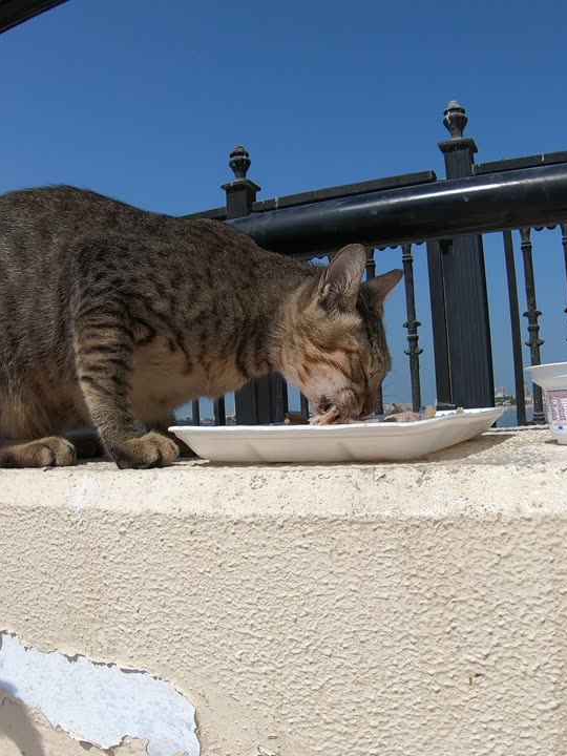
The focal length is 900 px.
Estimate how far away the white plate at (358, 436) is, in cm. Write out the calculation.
Edges: (175, 436), (500, 417)
True span ≈ 23.0 cm
Apparent span = sqrt((500 - 175)^2 + (436 - 417)^2) = 326 px
Distance = focal length * true span / apparent span = 900 * 23.0 / 326 = 63.5 cm
